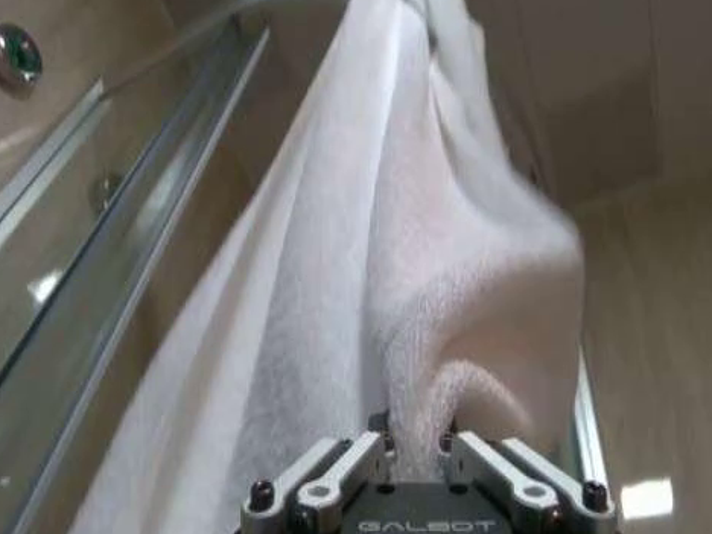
How far is the spot at pixel (612, 338) away from the spot at pixel (626, 174) (inches)? Leave out the unit.
16.3
How far is the spot at pixel (705, 187) away from the spot at pixel (709, 341) (inches)? Leave out the unit.
15.5
How far is the spot at pixel (676, 479) away from the spot at pixel (89, 385) (inches)? Leave out the unit.
38.4
I need to know: is the spot at pixel (676, 479) over 64 inches from the camera? (yes/no)
no
